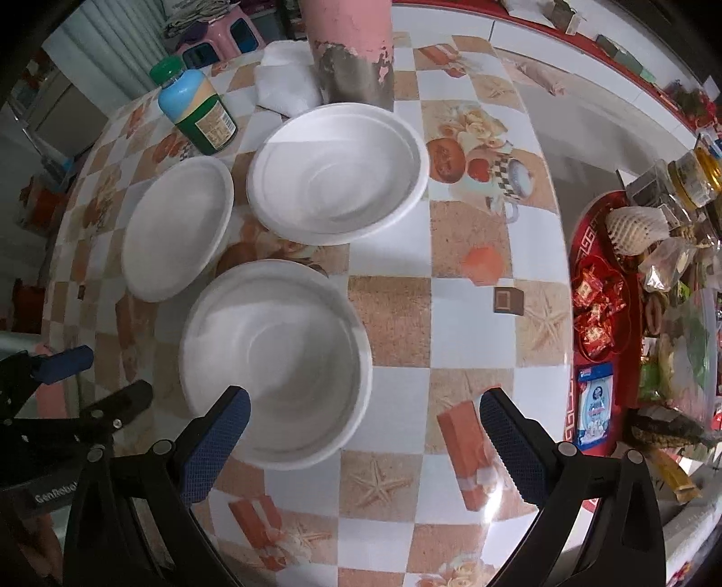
Which one is deeper in the image, pixel 525,95 or pixel 514,449? Reply in plain English.
Answer: The more distant is pixel 525,95.
How far would I have to move to get from pixel 215,421 to pixel 339,410 in a straight line? Reply in plain English.
Answer: Around 106 mm.
how far is pixel 525,95 from pixel 514,449 in real life
Reply in plain English.
Answer: Somewhere around 1429 mm.
Which is the more distant of pixel 215,421 and pixel 339,410? Reply in plain English.
Answer: The more distant is pixel 339,410.
how far behind pixel 219,456, depth-wise, is pixel 327,291? Reply in plain English.
Answer: About 80 mm further away.
What is the depth value of pixel 424,223? Reply in plain English.
Answer: 201 mm from the camera.
I'd like to know the distance between pixel 424,223 and pixel 219,456. Reply in plain English.
Answer: Straight line: 195 mm.
